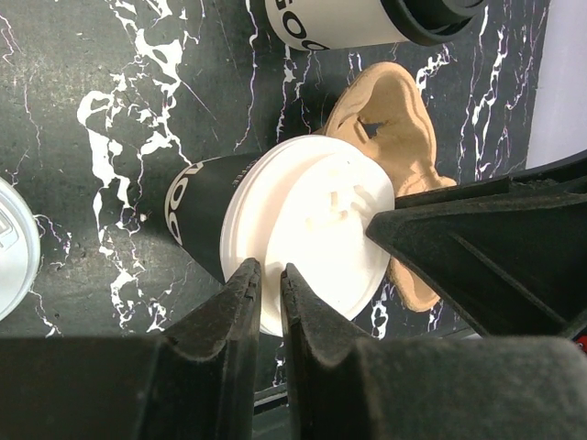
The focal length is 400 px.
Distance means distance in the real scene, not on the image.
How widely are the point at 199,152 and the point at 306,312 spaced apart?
179 mm

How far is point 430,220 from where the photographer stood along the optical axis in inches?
6.19

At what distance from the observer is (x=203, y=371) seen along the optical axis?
43mm

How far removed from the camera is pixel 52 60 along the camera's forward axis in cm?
19.4

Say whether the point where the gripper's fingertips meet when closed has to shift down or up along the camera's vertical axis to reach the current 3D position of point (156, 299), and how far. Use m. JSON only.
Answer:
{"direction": "down", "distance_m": 0.031}

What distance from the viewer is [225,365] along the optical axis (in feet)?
0.20

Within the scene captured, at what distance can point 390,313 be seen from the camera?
405 mm

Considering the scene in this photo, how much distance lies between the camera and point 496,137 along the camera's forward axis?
47.9 cm

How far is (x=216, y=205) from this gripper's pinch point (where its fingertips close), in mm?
45

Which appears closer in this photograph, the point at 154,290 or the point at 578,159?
the point at 578,159

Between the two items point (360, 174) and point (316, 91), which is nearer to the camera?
point (360, 174)

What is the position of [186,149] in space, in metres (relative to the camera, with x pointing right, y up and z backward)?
(-0.067, 0.044, -0.245)

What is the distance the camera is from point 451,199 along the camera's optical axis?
6.99 inches

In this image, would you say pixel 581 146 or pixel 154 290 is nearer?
pixel 154 290

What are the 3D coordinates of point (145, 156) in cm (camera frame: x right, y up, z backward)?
(-8.8, 3.8, -23.0)

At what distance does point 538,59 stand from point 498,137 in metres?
0.13

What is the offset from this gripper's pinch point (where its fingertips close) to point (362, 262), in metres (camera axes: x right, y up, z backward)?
(0.041, -0.001, -0.036)

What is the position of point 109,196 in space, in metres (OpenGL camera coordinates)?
(-0.105, 0.013, -0.221)

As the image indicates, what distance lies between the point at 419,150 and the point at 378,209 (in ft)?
0.53

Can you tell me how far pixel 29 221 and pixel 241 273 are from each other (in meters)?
0.13

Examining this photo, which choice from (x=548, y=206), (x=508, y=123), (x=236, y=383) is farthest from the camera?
(x=508, y=123)

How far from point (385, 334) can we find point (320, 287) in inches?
10.38

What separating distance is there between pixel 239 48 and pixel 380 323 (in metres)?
0.28

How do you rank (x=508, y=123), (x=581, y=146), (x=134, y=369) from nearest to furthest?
(x=134, y=369)
(x=508, y=123)
(x=581, y=146)

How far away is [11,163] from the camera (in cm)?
18.9

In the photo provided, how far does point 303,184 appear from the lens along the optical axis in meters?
0.15

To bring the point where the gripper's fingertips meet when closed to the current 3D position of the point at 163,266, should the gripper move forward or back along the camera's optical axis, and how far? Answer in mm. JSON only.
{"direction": "forward", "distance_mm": 99}
